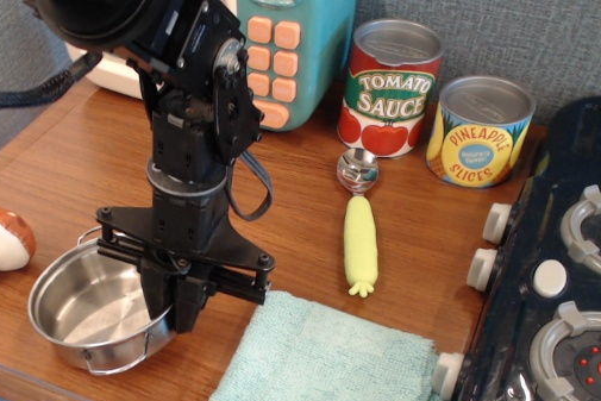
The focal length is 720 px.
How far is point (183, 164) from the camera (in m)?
0.341
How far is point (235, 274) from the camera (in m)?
0.398
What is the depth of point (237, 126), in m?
0.333
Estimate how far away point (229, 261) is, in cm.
37.9
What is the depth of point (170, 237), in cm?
37.7
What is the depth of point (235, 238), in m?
0.391
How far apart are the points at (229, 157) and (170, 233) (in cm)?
5.7
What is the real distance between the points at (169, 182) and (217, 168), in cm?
2.5
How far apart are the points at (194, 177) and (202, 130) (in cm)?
2.7
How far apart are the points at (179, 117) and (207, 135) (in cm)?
1.5
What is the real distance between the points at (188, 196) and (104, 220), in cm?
6.9
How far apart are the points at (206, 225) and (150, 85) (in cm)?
7.8
